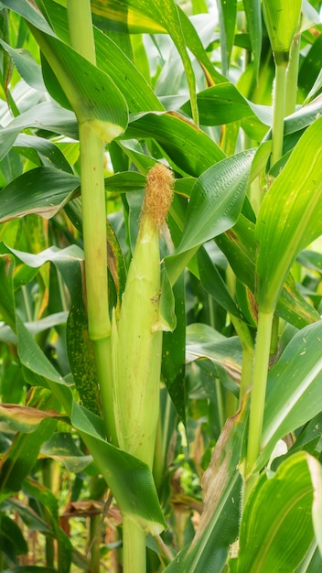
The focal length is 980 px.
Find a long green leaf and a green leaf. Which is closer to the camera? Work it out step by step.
Long green leaf: at (277, 520), depth: about 85.6 cm
Green leaf: at (211, 208), depth: about 95.1 cm
Depths: 85.6 < 95.1
Closer: long green leaf
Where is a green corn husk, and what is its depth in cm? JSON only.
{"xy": [142, 329], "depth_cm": 91.8}
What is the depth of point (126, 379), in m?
0.917
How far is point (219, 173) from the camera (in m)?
0.964
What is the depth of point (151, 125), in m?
1.010
